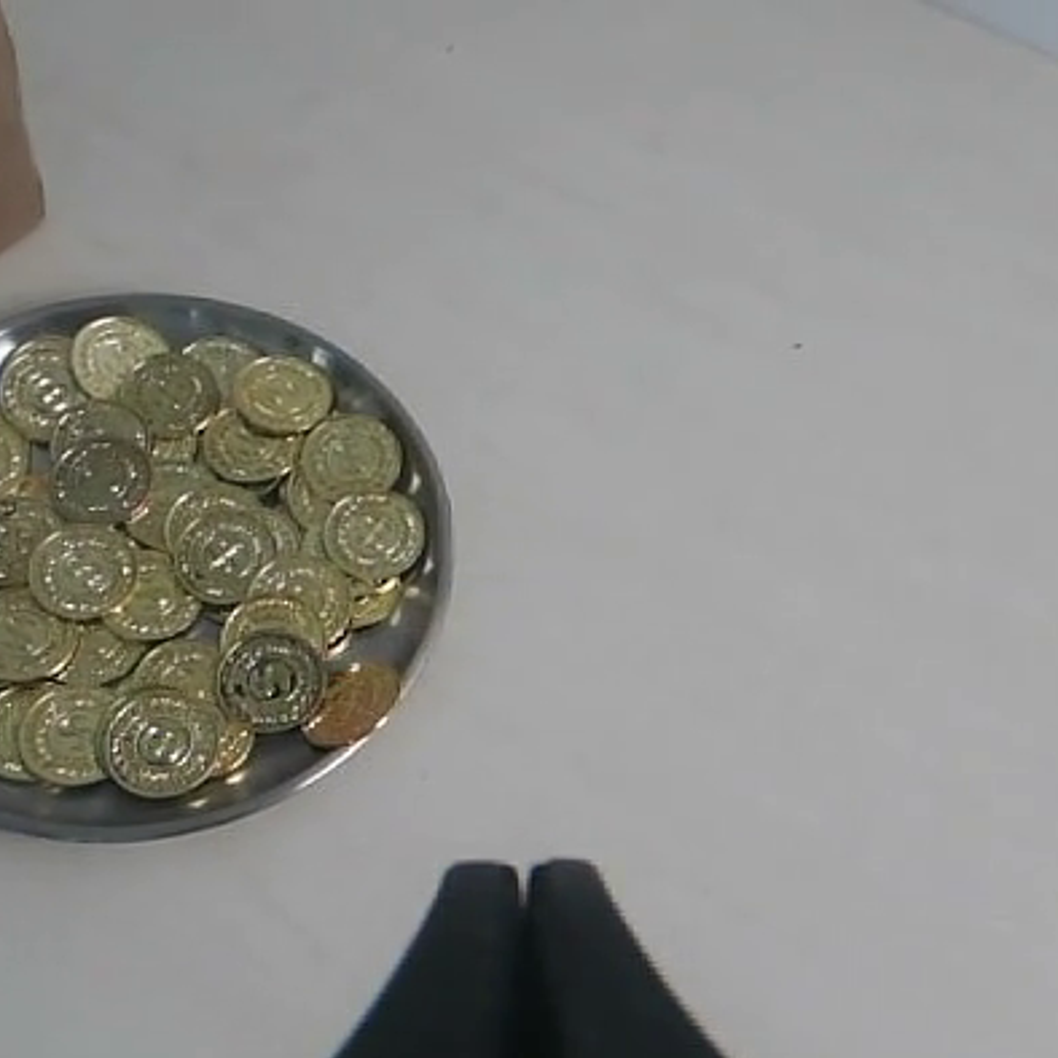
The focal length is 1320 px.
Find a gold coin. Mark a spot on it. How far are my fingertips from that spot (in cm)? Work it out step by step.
Where the fingertips would meet: at (530, 966), depth ≈ 12.0 cm
Gold coin: at (283, 396), depth ≈ 46.3 cm
Ahead = object depth - fingertip depth = 46.3 - 12.0 = 34.3 cm
Right of the fingertips ≈ -8.2 cm
Down from the fingertips ≈ -10.3 cm
Distance = √(ahead² + right² + down²) = √(34.3² + (-8.2)² + (-10.3)²) = 36.7 cm
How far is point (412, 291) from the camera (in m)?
0.507
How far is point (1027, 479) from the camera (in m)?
0.496
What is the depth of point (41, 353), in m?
0.463
